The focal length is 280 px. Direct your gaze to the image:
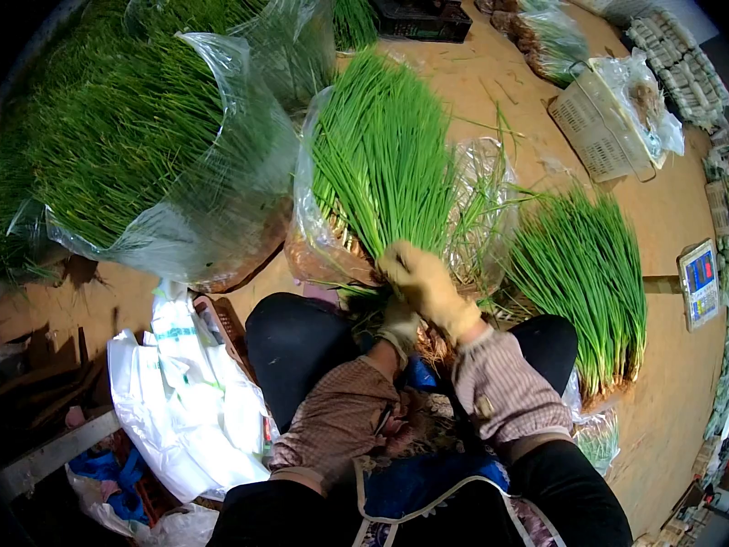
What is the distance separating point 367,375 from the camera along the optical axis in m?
0.347

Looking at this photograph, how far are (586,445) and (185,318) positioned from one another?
4.271 ft

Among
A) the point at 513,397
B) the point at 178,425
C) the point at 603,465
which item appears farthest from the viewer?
the point at 603,465

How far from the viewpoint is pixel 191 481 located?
0.455 metres

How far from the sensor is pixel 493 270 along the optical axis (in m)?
0.733

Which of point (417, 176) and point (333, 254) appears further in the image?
point (417, 176)

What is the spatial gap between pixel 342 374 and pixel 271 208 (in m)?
0.381

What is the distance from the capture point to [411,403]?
1.331 ft

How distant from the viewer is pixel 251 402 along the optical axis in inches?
23.16

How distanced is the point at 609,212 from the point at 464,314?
2.029ft

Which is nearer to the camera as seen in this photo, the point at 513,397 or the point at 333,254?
the point at 513,397

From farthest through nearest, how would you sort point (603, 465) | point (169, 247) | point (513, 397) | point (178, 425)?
point (603, 465) > point (178, 425) > point (169, 247) > point (513, 397)

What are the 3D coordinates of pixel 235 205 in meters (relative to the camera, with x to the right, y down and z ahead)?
(-0.213, -0.114, 0.419)

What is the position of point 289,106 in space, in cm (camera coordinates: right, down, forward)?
(-19.2, -42.6, 60.6)

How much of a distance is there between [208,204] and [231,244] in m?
0.175

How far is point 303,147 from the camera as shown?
1.751 feet

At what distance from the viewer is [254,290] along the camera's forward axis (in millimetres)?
739

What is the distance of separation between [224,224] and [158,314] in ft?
1.103

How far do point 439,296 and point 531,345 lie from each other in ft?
0.747

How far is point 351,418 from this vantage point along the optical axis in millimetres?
308

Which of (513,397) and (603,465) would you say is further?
(603,465)

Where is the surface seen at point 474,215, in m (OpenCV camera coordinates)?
(0.329, -0.179, 0.789)

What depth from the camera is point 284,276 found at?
753mm
